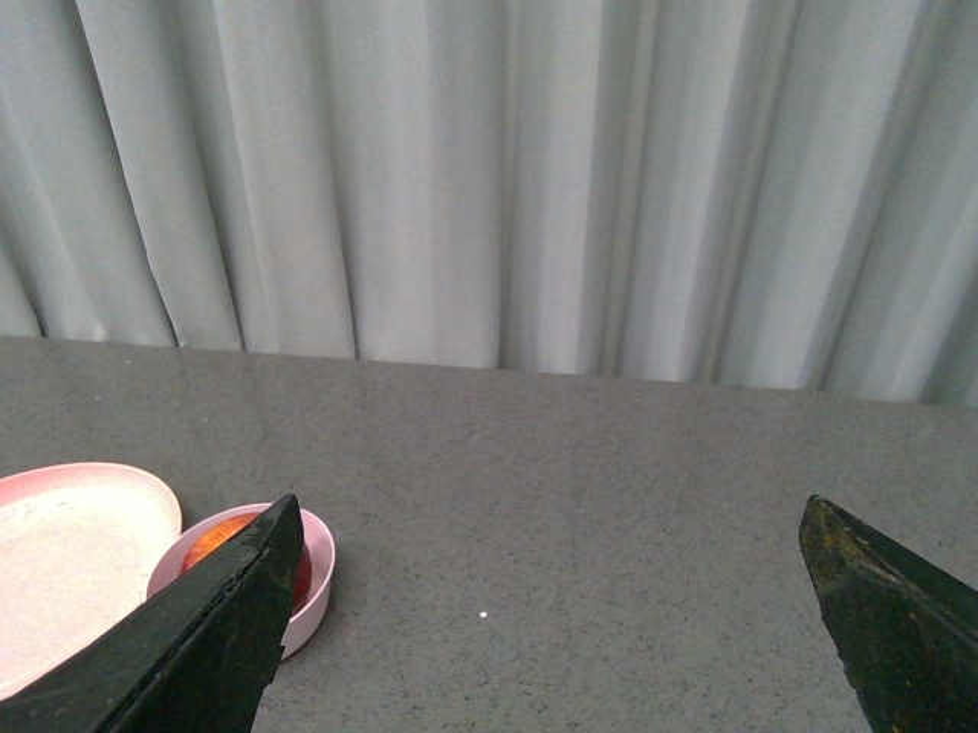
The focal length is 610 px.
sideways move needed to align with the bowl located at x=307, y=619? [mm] 125 millimetres left.
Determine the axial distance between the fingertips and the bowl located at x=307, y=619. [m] Approximately 0.180 metres.
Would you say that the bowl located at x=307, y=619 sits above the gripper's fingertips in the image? No.
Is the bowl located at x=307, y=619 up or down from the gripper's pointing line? Down.
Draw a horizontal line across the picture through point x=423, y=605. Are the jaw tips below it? No.
